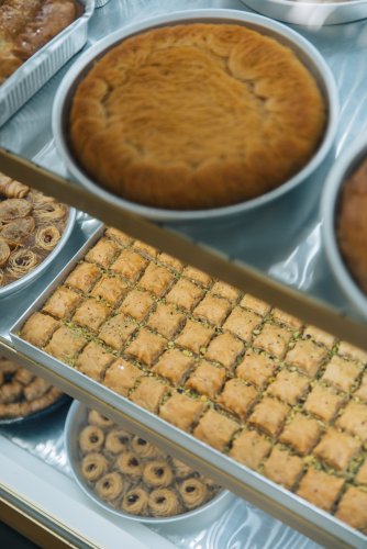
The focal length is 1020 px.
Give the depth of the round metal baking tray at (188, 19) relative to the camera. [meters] It's about 1.154 meters away.
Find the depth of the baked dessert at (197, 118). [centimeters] Depth: 104.6 centimeters.
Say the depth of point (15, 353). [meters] About 1.620 meters from the camera.
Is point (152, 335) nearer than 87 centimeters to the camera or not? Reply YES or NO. NO
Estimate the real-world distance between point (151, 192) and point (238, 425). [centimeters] Estimated: 57.5 centimeters.
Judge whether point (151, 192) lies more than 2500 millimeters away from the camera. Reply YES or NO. NO
